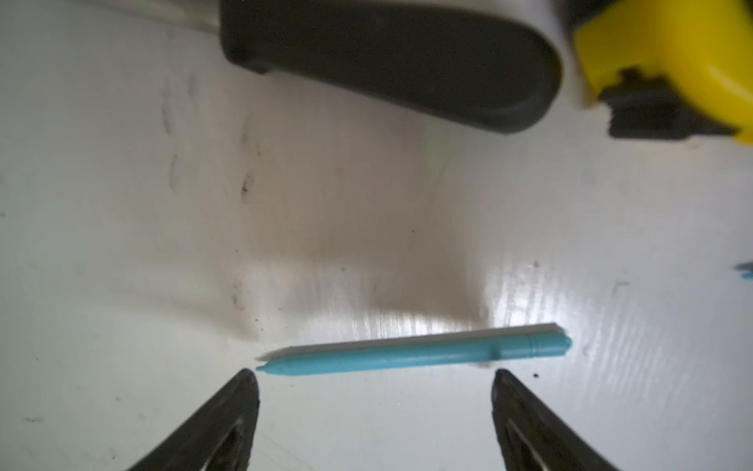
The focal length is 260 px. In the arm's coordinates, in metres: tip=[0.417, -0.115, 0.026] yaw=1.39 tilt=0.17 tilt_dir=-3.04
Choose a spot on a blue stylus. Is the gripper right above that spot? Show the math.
Blue stylus: pixel (435, 349)
Where the gripper would land: (376, 362)
Offset right in the image ≈ 0.022 m
Offset up in the image ≈ 0.008 m
Image right, in the arm's axes = (cos(yaw), sin(yaw)) = (cos(1.39), sin(1.39)) = (0.180, 0.984)
Image up, in the arm's axes = (-sin(yaw), cos(yaw)) = (-0.984, 0.180)
Move = offset right × image right + offset up × image up = 0.022 × (0.180, 0.984) + 0.008 × (-0.984, 0.180) = (-0.004, 0.023) m
Goal = tip + move = (0.417, -0.115) + (-0.004, 0.023) = (0.413, -0.092) m
Length of the move = √((-0.004)² + 0.023²) = 0.023 m
Lined up (within 0.02 m)? 0.023 ≥ 0.02, so no
